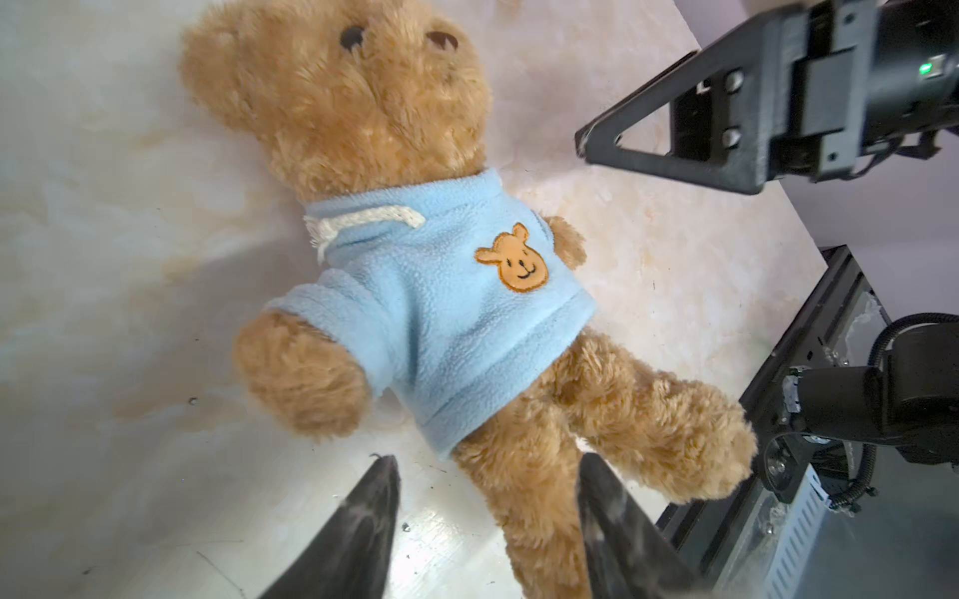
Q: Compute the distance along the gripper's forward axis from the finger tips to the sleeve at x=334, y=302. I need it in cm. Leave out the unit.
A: 3.5
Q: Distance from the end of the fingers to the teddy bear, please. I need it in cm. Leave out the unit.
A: 5.8
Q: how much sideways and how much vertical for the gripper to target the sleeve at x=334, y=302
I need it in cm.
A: left: 4.8; up: 3.4
